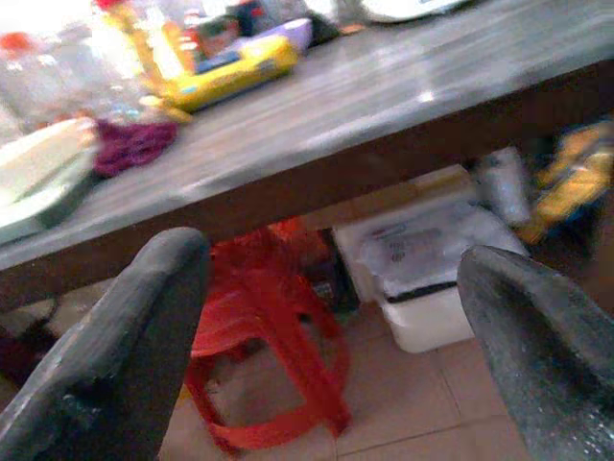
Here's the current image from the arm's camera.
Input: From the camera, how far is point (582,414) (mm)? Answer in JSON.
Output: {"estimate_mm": 61}
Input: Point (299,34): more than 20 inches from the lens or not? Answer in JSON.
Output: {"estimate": true}
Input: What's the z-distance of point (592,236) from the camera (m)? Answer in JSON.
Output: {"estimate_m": 1.015}
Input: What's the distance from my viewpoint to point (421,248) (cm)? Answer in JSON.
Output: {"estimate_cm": 89.8}
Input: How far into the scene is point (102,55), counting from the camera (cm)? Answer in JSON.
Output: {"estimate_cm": 92.2}
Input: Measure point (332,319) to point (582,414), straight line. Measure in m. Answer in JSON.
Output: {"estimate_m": 0.984}
